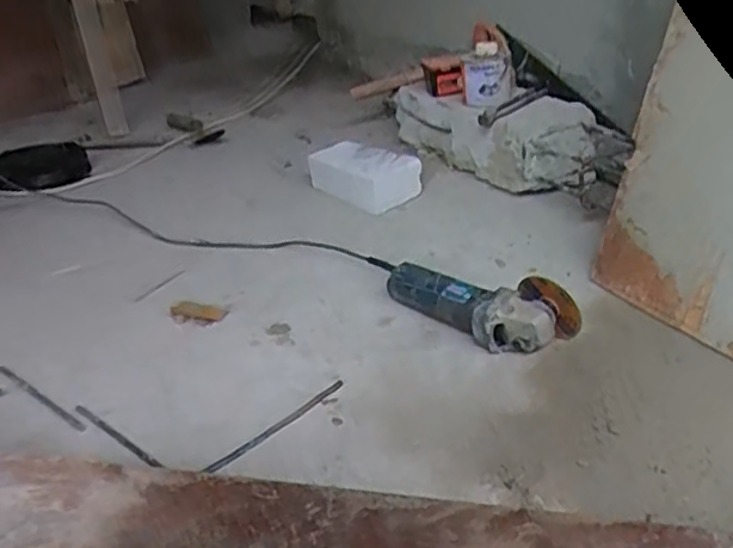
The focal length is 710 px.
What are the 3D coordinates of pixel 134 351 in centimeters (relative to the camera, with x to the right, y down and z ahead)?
(-33.6, 11.2, 102.6)

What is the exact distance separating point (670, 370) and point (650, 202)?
22.4 centimetres

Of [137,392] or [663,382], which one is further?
[137,392]

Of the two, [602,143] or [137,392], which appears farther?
[602,143]

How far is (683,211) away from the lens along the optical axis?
0.900 meters

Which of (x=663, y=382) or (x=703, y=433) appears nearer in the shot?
(x=703, y=433)

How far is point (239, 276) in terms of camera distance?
111.6 centimetres

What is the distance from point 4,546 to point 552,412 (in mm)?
567

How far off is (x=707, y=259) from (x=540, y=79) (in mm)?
695

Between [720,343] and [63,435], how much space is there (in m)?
0.808

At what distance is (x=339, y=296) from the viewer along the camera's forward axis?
3.342ft

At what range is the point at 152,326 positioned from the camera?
1.076 m

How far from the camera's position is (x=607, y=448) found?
2.506 feet

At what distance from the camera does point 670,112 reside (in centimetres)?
90.5

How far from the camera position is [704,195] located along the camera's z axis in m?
0.870

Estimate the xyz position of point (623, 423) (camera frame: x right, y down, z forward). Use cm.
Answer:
(28.7, 16.7, 79.7)

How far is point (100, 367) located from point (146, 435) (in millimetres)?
173

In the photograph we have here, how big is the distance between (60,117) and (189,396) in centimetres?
130.4

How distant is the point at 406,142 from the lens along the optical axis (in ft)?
5.070

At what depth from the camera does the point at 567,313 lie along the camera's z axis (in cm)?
89.6

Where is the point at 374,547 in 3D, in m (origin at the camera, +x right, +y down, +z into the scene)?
(0.006, 0.222, 0.576)

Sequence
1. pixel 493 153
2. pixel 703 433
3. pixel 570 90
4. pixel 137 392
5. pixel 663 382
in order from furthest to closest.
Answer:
pixel 570 90 → pixel 493 153 → pixel 137 392 → pixel 663 382 → pixel 703 433

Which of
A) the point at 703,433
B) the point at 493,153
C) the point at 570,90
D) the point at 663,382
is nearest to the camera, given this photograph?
the point at 703,433
